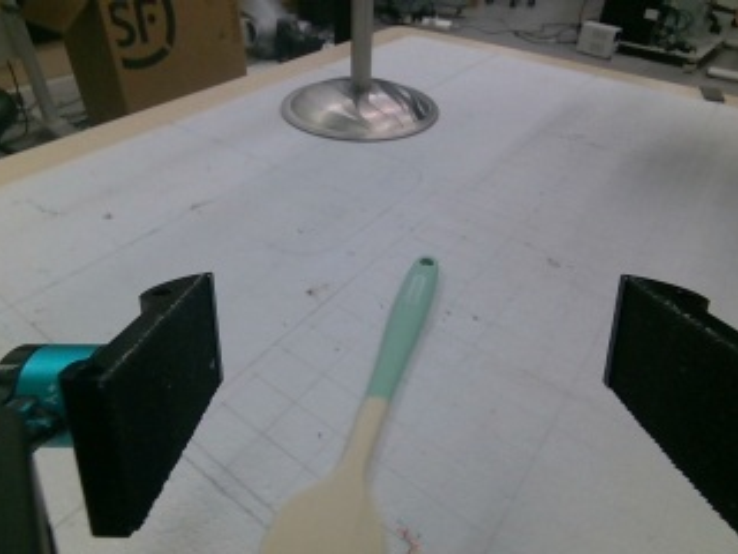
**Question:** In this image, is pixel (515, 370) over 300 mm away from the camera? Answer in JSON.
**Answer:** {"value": false}

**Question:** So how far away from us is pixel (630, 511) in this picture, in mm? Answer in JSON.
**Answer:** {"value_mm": 188}

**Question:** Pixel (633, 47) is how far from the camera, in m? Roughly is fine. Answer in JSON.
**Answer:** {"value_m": 2.87}

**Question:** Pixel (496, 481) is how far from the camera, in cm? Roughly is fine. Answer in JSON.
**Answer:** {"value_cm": 20}

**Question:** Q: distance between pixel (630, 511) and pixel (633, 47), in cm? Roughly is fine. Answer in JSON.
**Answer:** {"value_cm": 335}

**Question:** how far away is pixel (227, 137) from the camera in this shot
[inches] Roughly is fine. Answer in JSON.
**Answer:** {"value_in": 17}

